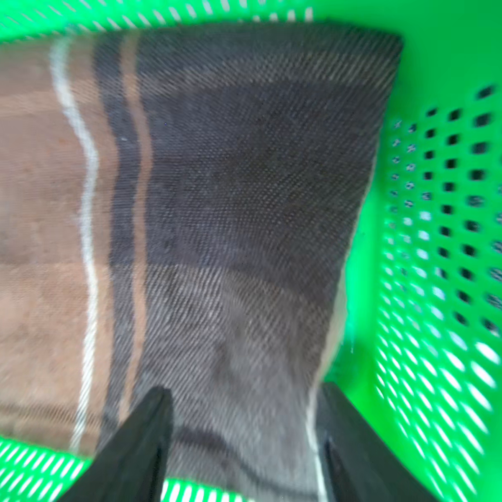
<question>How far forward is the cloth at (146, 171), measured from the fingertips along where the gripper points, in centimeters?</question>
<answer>Approx. 8.0 cm.</answer>
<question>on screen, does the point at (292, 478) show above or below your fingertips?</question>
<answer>Below.</answer>
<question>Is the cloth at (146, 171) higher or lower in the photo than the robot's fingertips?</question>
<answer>Higher.</answer>
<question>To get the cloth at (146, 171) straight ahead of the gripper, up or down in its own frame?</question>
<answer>Up.</answer>
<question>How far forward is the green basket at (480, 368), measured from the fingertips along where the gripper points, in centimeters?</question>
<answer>Approx. 0.8 cm.</answer>
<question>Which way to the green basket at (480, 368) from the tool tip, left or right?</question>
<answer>Right.</answer>
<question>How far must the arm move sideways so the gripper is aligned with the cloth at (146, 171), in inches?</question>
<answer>1.8 in to the left.</answer>
